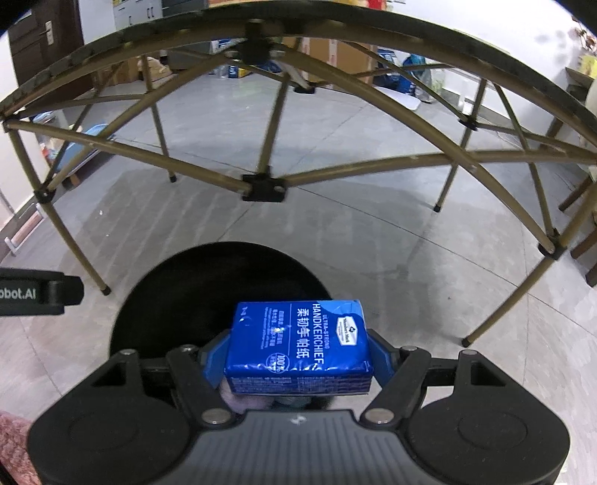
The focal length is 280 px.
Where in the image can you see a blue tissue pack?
[298,351]

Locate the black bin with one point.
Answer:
(179,298)

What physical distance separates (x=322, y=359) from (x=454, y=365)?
0.057m

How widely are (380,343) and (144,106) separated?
0.285m

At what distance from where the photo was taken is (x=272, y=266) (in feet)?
0.953

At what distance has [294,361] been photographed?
11.6cm

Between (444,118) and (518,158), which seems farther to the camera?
(444,118)

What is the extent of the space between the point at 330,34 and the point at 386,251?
1.799ft

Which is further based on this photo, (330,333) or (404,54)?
(404,54)

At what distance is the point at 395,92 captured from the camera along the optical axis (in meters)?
1.405

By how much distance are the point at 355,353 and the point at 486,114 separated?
2153 millimetres

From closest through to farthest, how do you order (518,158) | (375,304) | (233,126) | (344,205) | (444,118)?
(518,158) < (375,304) < (344,205) < (233,126) < (444,118)

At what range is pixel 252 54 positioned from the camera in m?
0.160

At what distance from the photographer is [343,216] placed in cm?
70.8

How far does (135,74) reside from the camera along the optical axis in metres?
1.797

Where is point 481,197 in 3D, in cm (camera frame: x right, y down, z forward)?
(65.8, -26.1, 82.5)

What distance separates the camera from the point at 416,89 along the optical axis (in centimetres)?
141.3

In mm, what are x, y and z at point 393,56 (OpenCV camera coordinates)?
(642, -1463, 1405)

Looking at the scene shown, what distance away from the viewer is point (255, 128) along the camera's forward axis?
1.013 meters
